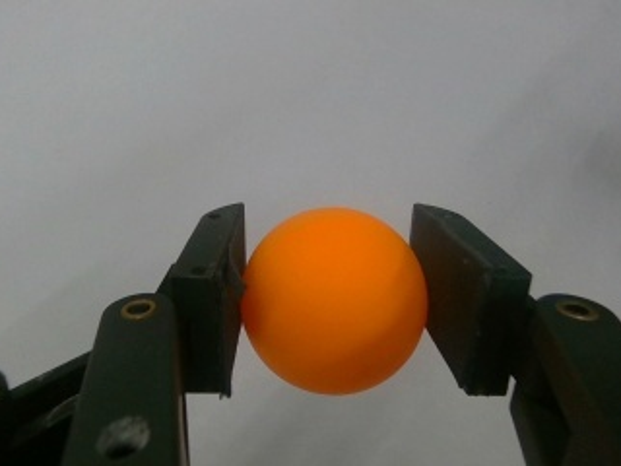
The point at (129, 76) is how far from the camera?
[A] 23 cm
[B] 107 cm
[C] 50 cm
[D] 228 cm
[A] 23 cm
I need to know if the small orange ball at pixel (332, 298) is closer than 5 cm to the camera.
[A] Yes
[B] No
[B] No
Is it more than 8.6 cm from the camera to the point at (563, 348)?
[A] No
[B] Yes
[A] No
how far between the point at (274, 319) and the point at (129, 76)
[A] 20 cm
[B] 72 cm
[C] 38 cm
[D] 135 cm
[A] 20 cm
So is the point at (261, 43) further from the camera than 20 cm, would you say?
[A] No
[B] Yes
[B] Yes
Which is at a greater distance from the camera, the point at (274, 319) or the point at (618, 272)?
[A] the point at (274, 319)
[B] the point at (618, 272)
[B] the point at (618, 272)
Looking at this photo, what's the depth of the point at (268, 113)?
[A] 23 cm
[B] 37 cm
[A] 23 cm
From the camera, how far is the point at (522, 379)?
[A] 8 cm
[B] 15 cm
[A] 8 cm
